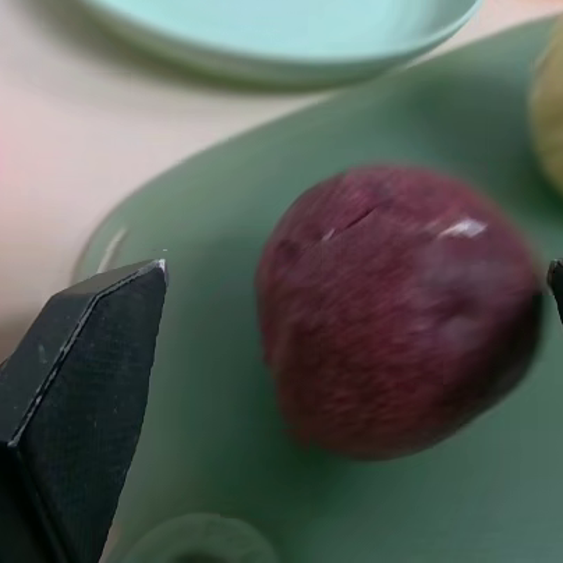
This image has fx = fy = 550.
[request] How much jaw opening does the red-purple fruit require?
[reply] 5.2 centimeters
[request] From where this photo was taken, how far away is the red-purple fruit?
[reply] 8.8 centimeters
